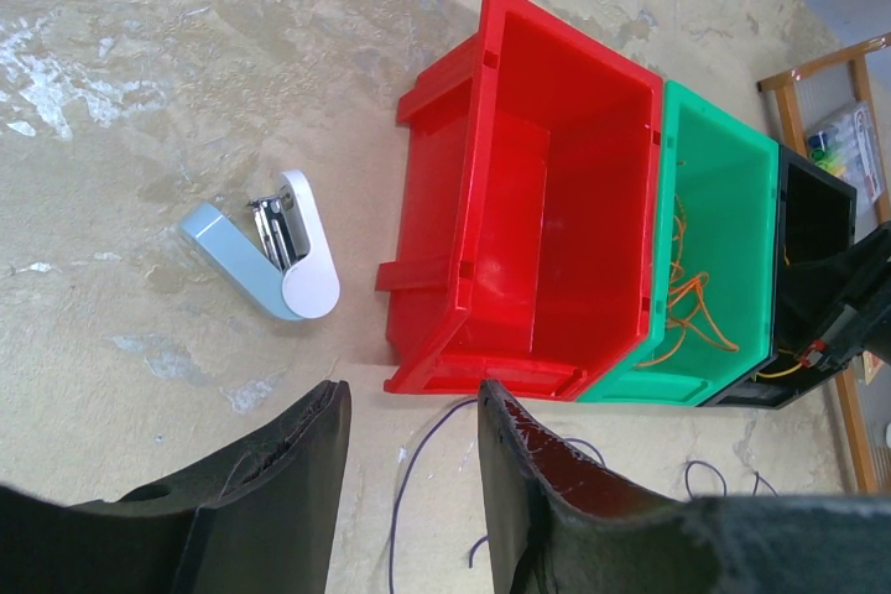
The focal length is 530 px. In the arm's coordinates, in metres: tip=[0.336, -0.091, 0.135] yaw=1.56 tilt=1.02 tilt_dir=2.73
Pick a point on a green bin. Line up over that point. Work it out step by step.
Green bin: pixel (718, 155)
Where the gripper would land: (283, 370)
Gap right in the picture ≈ 0.263 m
Gap up in the picture ≈ 0.136 m
Picture right, in the arm's axes = (cos(yaw), sin(yaw)) = (cos(1.56), sin(1.56)) = (0.011, 1.000)
Picture up, in the arm's axes = (-sin(yaw), cos(yaw)) = (-1.000, 0.011)
Move = gap right · picture right + gap up · picture up = 0.263 · (0.011, 1.000) + 0.136 · (-1.000, 0.011) = (-0.133, 0.264) m
New position = tip + move = (0.336, -0.091) + (-0.133, 0.264) = (0.203, 0.173) m
Distance to move = √((-0.133)² + 0.264²) = 0.296 m
Already lined up (within 0.02 m)? 0.296 ≥ 0.02, so no
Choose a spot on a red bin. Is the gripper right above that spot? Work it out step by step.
Red bin: pixel (517, 275)
Where the gripper would land: (283, 370)
Gap right in the picture ≈ 0.141 m
Gap up in the picture ≈ 0.055 m
Picture right, in the arm's axes = (cos(yaw), sin(yaw)) = (cos(1.56), sin(1.56)) = (0.011, 1.000)
Picture up, in the arm's axes = (-sin(yaw), cos(yaw)) = (-1.000, 0.011)
Move = gap right · picture right + gap up · picture up = 0.141 · (0.011, 1.000) + 0.055 · (-1.000, 0.011) = (-0.053, 0.142) m
New position = tip + move = (0.336, -0.091) + (-0.053, 0.142) = (0.283, 0.051) m
Distance to move = √((-0.053)² + 0.142²) = 0.152 m
Lined up (within 0.02 m)? 0.152 ≥ 0.02, so no
